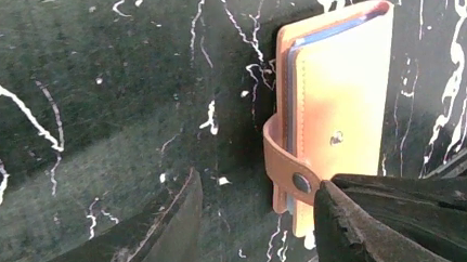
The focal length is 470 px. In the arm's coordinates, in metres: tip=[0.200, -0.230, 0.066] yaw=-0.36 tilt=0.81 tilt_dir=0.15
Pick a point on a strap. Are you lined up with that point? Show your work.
Strap: at (284, 166)
Where the gripper would land, going straight down: (164, 121)
Gap right in the image ≈ 0.047 m
Gap up in the image ≈ -0.031 m
Image right, in the arm's axes = (cos(yaw), sin(yaw)) = (cos(-0.36), sin(-0.36)) = (0.936, -0.352)
Image up, in the arm's axes = (-sin(yaw), cos(yaw)) = (0.352, 0.936)
Move = gap right · image right + gap up · image up = 0.047 · (0.936, -0.352) + (-0.031) · (0.352, 0.936) = (0.033, -0.046) m
Goal = tip + move = (0.200, -0.230) + (0.033, -0.046) = (0.233, -0.276) m
Distance to move = √(0.033² + (-0.046)²) = 0.057 m
Lined up (within 0.02 m)? 0.057 ≥ 0.02, so no
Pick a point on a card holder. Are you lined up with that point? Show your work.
Card holder: at (322, 131)
Where the gripper would land, going straight down: (164, 121)
Gap right in the image ≈ 0.070 m
Gap up in the image ≈ -0.023 m
Image right, in the arm's axes = (cos(yaw), sin(yaw)) = (cos(-0.36), sin(-0.36)) = (0.936, -0.352)
Image up, in the arm's axes = (-sin(yaw), cos(yaw)) = (0.352, 0.936)
Move = gap right · image right + gap up · image up = 0.070 · (0.936, -0.352) + (-0.023) · (0.352, 0.936) = (0.057, -0.046) m
Goal = tip + move = (0.200, -0.230) + (0.057, -0.046) = (0.257, -0.276) m
Distance to move = √(0.057² + (-0.046)²) = 0.073 m
Lined up (within 0.02 m)? 0.073 ≥ 0.02, so no
